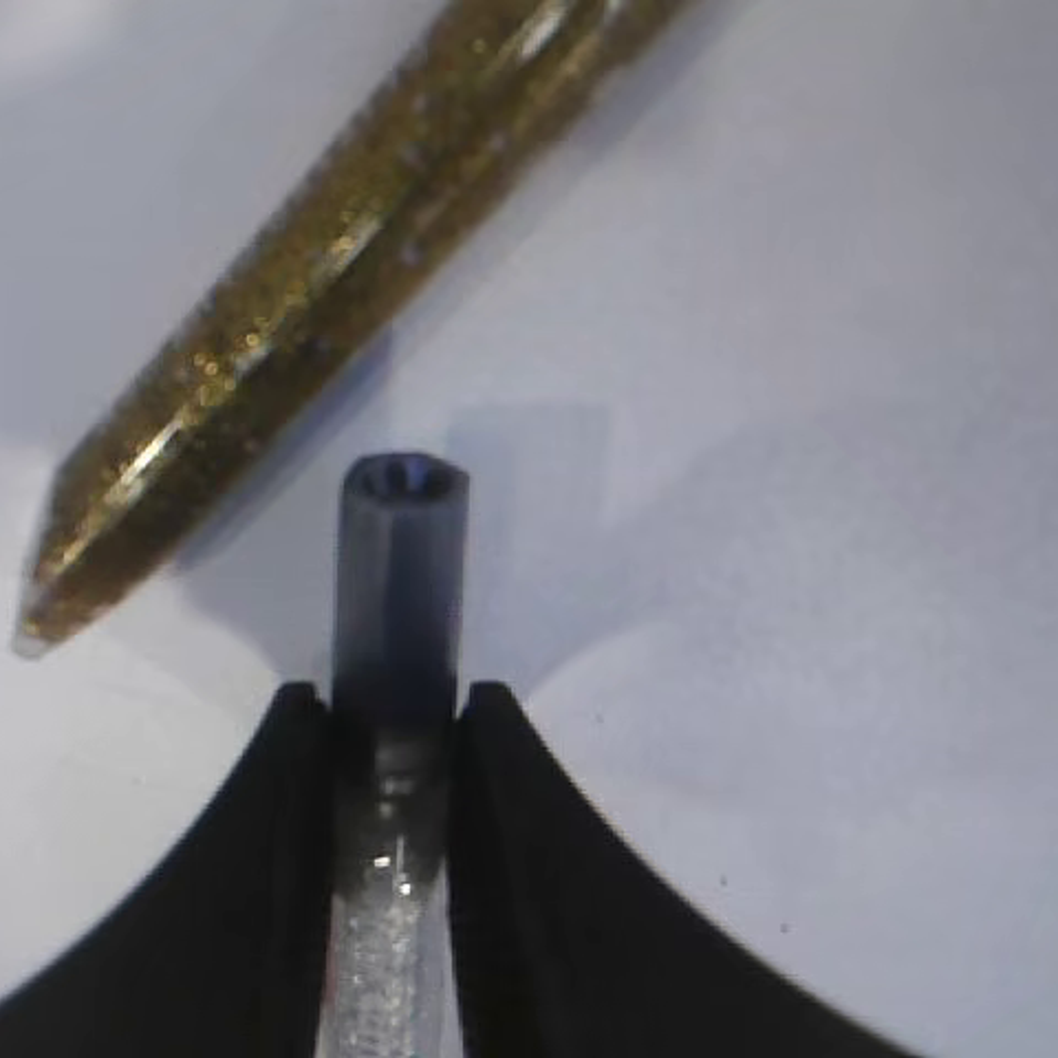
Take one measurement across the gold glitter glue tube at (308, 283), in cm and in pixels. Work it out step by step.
Physical size ≈ 1.3 cm
Edges: (257, 235), (369, 340)
Apparent size = sqrt((369 - 257)^2 + (340 - 235)^2) = 154 px
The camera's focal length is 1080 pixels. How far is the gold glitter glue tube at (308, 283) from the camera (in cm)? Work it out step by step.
Depth = focal length * physical size / apparent size = 1080 * 1.3 / 154 = 9.1 cm
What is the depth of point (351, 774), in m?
0.11
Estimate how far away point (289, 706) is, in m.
0.11
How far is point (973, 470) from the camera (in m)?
0.11
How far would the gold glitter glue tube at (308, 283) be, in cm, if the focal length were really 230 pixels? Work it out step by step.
Depth = focal length * physical size / apparent size = 230 * 1.3 / 154 = 1.9 cm
